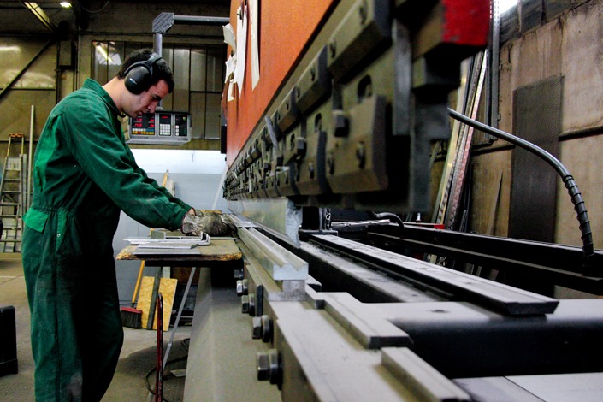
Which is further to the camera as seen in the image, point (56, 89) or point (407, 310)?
point (56, 89)

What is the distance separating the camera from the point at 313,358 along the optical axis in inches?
18.8

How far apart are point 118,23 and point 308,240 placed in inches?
330

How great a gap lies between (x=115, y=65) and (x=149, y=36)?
88cm

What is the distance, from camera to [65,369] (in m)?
1.44

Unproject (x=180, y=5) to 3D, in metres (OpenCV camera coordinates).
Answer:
(-2.45, -3.95, 8.55)

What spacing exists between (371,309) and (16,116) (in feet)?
32.6

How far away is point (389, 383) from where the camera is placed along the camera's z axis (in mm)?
438

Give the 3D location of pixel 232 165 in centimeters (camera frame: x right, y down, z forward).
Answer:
(-52, -26, 315)

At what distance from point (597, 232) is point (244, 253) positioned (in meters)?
2.32

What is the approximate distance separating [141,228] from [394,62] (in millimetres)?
4576

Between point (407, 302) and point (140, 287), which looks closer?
point (407, 302)

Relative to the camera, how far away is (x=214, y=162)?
4.91 metres

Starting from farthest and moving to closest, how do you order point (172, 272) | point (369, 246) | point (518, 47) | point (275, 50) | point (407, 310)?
point (172, 272) → point (518, 47) → point (369, 246) → point (275, 50) → point (407, 310)

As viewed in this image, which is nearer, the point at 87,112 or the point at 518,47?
the point at 87,112

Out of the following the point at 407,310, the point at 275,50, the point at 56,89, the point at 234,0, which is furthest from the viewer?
the point at 56,89

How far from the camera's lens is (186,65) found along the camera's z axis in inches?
341

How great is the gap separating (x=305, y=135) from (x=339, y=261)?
0.58 metres

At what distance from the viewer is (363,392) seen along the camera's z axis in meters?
0.42

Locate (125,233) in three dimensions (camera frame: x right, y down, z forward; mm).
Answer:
(-1917, 358, 4605)

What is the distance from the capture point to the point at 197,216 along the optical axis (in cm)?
178

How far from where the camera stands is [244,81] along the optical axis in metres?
2.18

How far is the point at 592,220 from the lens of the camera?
2658mm
